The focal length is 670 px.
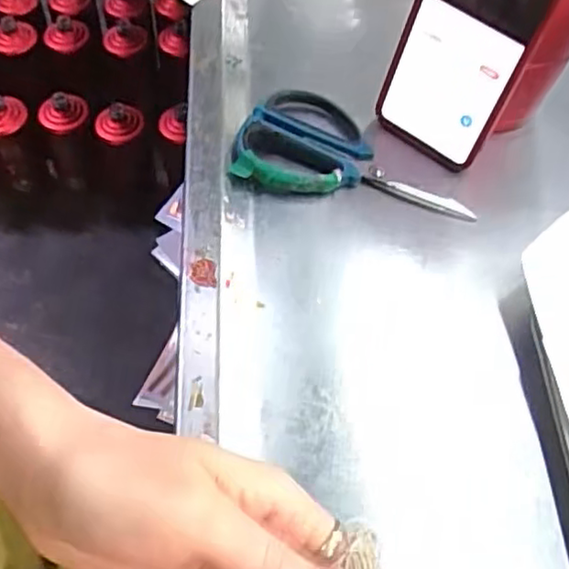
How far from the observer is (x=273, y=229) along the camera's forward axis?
438 mm

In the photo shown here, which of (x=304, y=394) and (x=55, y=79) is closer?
(x=304, y=394)

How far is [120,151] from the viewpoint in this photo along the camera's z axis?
3.825 feet

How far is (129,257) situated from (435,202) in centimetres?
76.6

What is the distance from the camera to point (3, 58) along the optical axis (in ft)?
3.815

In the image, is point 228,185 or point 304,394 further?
point 228,185

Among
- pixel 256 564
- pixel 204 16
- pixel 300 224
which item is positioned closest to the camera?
pixel 256 564

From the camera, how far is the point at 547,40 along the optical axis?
43.2 centimetres

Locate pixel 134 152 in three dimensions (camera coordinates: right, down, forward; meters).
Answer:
(-0.257, -0.223, 1.151)

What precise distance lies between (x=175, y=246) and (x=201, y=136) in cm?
29.1

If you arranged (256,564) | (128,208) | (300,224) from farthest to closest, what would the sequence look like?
(128,208)
(300,224)
(256,564)

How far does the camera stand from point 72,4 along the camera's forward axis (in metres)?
1.233

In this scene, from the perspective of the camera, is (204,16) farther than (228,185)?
Yes

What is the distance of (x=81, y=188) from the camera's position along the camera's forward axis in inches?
45.39

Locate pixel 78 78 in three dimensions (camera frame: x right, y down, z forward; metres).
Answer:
(-0.357, -0.354, 1.174)

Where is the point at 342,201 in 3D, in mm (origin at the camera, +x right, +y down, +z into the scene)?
(38, -55, 453)

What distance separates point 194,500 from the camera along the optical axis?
204 mm

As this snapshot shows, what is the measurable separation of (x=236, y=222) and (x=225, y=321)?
0.242ft

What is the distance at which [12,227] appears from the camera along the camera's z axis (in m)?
1.128

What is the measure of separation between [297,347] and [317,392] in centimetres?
3.1

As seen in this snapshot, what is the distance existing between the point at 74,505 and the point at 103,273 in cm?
96.0

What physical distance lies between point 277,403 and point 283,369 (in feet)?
0.067

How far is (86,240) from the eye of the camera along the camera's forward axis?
113.3 centimetres
